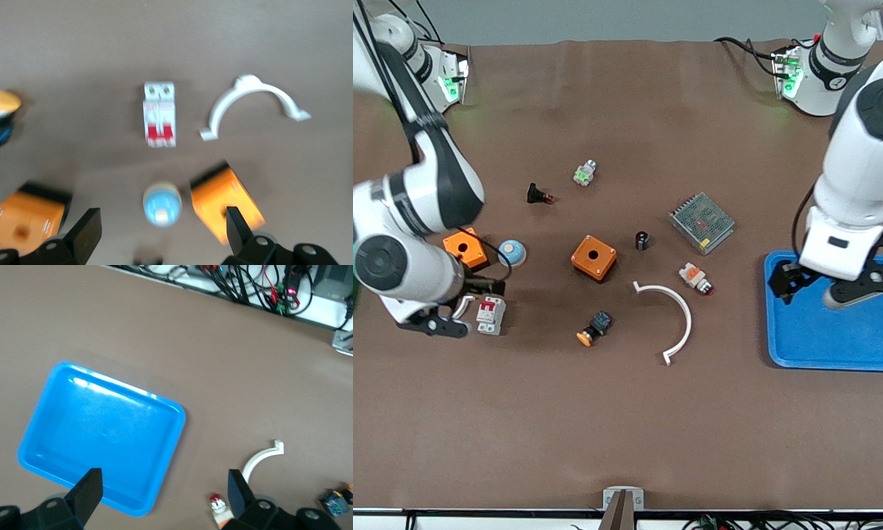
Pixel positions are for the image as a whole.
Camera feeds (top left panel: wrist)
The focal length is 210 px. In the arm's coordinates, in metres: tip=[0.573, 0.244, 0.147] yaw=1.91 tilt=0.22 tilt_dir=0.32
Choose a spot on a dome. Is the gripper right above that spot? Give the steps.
Dome: pixel (162, 205)
Where the gripper would land: (169, 136)
Error right in the image ≈ -0.013 m
Error up in the image ≈ -0.099 m
Image right, in the arm's axes = (cos(yaw), sin(yaw)) = (cos(1.91), sin(1.91)) = (-0.333, 0.943)
Image up, in the arm's axes = (-sin(yaw), cos(yaw)) = (-0.943, -0.333)
Move = error right · image right + error up · image up = -0.013 · (-0.333, 0.943) + (-0.099) · (-0.943, -0.333) = (0.098, 0.021) m
Target = tip + move = (0.573, 0.244) + (0.098, 0.021) = (0.671, 0.265) m
Length of the move = √(0.098² + 0.021²) = 0.100 m
Lined up (within 0.02 m)? 0.100 ≥ 0.02, so no
